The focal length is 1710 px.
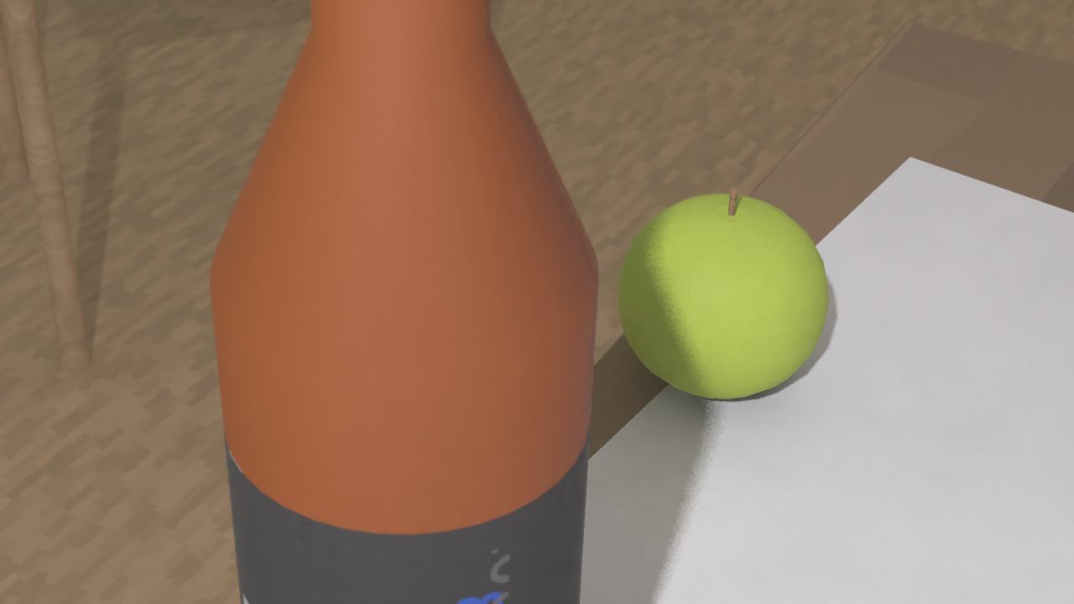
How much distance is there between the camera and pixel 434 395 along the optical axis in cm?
30.8

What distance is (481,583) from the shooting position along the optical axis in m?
0.339

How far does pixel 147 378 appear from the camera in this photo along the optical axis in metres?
1.678

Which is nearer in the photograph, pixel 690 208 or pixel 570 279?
pixel 570 279

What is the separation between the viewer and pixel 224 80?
2179 millimetres

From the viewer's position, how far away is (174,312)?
5.805ft

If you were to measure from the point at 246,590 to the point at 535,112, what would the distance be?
1.798 metres

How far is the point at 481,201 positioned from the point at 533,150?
0.018 m

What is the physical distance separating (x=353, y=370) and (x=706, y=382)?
28.6 cm

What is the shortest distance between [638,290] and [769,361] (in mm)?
50

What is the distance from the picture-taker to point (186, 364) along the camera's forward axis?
1.699 m

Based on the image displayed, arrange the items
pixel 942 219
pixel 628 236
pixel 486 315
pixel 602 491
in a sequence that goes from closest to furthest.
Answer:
pixel 486 315, pixel 602 491, pixel 942 219, pixel 628 236

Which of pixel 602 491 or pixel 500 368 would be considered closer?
pixel 500 368

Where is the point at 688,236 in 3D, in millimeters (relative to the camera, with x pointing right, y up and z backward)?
(51, 22, -572)

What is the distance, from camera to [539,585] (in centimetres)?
35.1

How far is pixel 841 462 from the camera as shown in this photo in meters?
0.578

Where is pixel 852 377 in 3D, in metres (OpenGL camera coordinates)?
(0.114, -0.027, -0.617)

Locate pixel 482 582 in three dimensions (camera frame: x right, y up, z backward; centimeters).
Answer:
(-1.1, -5.5, -33.9)

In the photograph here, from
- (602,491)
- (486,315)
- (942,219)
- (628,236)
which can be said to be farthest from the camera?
(628,236)

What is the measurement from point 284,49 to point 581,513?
1959 mm

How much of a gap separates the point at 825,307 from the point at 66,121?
5.441ft

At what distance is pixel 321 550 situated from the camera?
1.091ft
